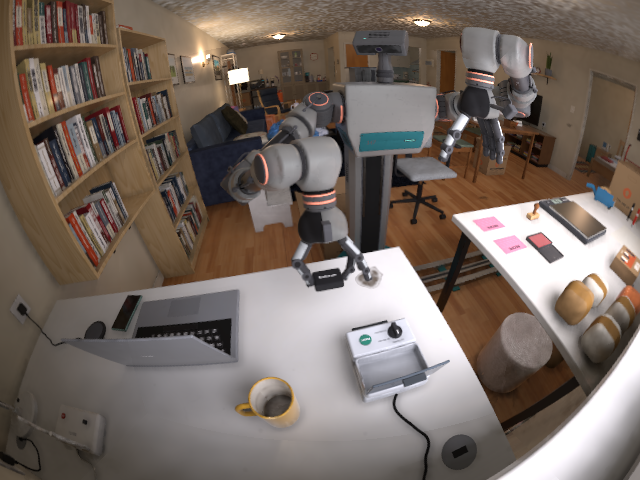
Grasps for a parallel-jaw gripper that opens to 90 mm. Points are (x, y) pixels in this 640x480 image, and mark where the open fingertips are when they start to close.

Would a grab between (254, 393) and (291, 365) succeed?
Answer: No

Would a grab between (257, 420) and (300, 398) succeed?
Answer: Yes

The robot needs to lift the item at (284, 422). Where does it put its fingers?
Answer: [[263, 423], [299, 398]]

